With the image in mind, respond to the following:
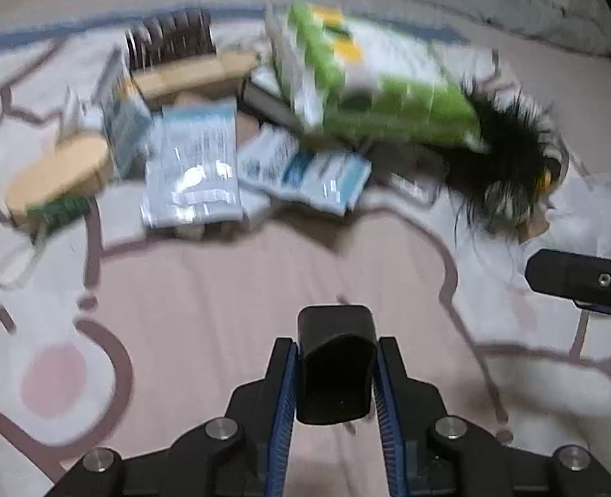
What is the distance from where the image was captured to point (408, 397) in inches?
3.49

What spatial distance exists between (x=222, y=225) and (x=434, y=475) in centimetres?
24.0

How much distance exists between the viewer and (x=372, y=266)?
0.978 feet

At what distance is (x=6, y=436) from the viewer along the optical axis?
0.170 meters

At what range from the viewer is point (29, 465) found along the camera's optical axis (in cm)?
16.5

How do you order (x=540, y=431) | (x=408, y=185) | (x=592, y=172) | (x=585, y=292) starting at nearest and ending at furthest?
(x=585, y=292)
(x=540, y=431)
(x=408, y=185)
(x=592, y=172)

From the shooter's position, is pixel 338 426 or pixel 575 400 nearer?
pixel 338 426

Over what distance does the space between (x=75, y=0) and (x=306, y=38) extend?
41.7cm

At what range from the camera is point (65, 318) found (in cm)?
22.2

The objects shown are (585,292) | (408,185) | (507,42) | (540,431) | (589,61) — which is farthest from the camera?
(589,61)

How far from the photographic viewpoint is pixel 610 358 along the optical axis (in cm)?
30.2

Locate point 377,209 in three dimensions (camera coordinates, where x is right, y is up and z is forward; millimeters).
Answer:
(60, 32, 332)

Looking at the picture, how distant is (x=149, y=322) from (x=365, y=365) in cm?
16.8

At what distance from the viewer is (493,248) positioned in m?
0.343

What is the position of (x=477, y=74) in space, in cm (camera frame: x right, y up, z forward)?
(23.9, 24.5, 49.9)

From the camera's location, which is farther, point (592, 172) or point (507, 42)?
point (507, 42)

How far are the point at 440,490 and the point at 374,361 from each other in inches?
2.01

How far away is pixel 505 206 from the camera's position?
1.172 feet

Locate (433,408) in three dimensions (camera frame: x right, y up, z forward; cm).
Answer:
(2.9, -3.6, 8.4)

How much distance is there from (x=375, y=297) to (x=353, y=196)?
7.3cm

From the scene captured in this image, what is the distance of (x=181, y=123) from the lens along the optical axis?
29.1 cm

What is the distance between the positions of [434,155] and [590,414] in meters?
0.286

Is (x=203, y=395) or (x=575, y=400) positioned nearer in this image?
(x=203, y=395)
